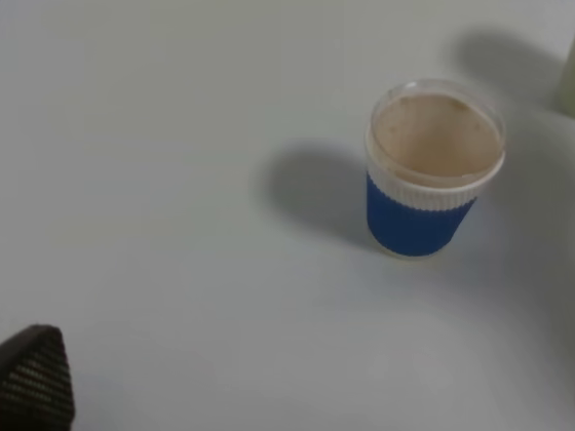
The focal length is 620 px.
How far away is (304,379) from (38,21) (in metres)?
0.41

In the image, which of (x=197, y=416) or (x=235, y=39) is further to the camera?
(x=235, y=39)

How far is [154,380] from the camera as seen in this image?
35.4 cm

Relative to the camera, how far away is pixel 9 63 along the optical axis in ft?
1.74

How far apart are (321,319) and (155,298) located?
104 millimetres

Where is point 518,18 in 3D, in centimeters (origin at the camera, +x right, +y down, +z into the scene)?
(20.1, -17.2, 55.3)

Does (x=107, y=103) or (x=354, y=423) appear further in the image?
(x=107, y=103)

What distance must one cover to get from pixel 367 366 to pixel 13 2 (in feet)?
1.53

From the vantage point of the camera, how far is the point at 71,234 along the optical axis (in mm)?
419

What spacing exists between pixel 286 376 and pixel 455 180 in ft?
0.47

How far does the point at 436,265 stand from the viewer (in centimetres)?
40.1

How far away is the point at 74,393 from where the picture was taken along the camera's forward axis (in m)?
0.35

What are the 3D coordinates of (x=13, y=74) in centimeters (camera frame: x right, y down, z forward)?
(-22.8, -11.7, 52.2)

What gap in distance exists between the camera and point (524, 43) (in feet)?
1.75

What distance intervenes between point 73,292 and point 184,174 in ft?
0.38

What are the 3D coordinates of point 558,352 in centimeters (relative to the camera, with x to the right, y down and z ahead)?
(15.4, 7.8, 36.2)

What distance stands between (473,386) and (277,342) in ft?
0.37

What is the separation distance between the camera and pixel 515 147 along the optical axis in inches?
18.31

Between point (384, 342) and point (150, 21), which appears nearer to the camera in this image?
point (384, 342)

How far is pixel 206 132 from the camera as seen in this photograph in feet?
1.57

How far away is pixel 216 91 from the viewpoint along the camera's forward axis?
1.661ft
